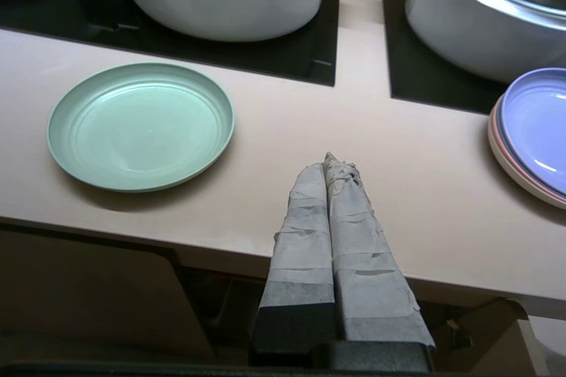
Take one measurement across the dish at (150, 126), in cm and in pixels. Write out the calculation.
Actual span ~ 19.2 cm
Opposite edges: (46, 139), (235, 116)
Span in pixels = sqrt((235 - 46)**2 + (139 - 116)**2) = 190 px
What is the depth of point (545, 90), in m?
0.451
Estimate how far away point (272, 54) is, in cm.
49.3
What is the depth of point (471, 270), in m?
0.350
